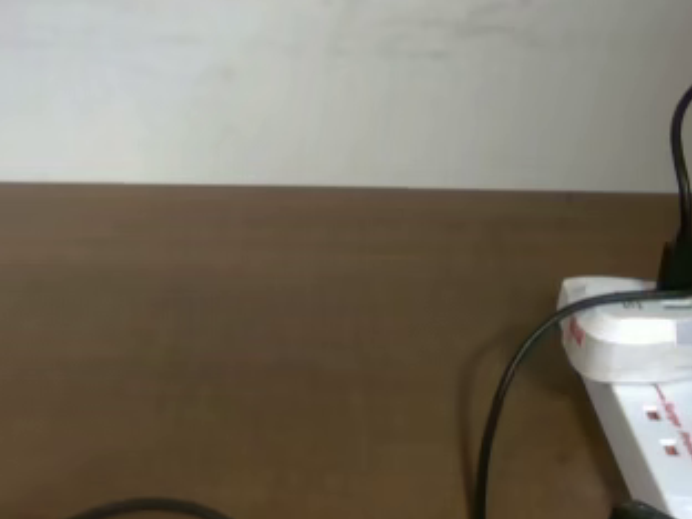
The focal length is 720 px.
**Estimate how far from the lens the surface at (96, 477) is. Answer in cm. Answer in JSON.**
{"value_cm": 32.3}

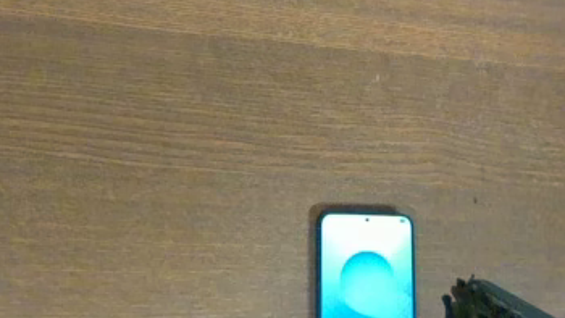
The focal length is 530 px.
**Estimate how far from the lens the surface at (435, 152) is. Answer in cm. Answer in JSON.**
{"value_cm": 45.0}

